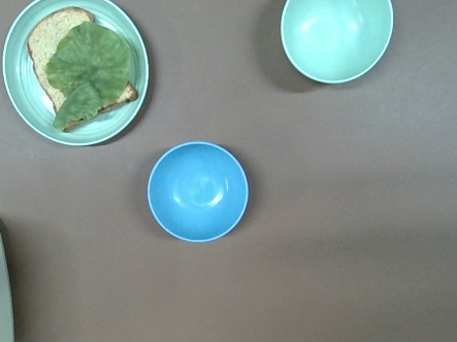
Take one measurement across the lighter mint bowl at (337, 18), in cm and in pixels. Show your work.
Physical span ≈ 13.2 cm
Edge pixels: (281, 29), (392, 29)
Apparent span = 392 − 281 = 111 px
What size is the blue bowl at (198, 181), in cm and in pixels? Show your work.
Physical span ≈ 13.6 cm
Edge pixels: (198, 141), (198, 241)
Apparent span = 241 − 141 = 100 px
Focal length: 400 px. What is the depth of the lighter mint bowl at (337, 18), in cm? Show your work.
Depth = focal length × physical span / apparent span = 400 × 13.2 / 111 = 47.6 cm
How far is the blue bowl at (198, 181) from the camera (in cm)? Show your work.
Depth = focal length × physical span / apparent span = 400 × 13.6 / 100 = 54.4 cm
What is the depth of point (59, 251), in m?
0.615
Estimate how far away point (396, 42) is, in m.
0.533
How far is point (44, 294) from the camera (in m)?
0.631
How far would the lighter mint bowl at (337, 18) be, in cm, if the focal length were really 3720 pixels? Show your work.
Depth = focal length × physical span / apparent span = 3720 × 13.2 / 111 = 442.4 cm
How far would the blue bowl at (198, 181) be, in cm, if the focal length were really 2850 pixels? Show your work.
Depth = focal length × physical span / apparent span = 2850 × 13.6 / 100 = 387.6 cm
